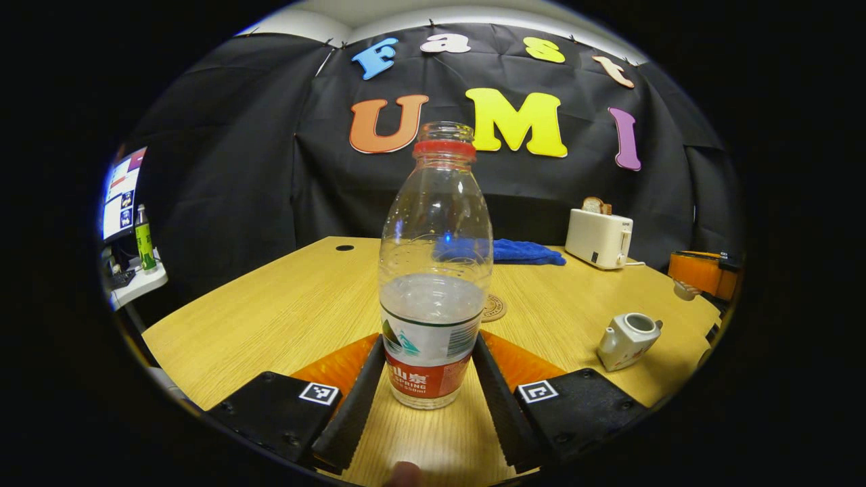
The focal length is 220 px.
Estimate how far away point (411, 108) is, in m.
0.602
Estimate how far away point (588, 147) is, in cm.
58.1
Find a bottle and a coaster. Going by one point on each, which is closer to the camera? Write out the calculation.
Bottle: pixel (437, 232), depth ≈ 8.9 cm
Coaster: pixel (494, 306), depth ≈ 29.1 cm
Depths: 8.9 < 29.1
Closer: bottle
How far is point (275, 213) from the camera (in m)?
0.632
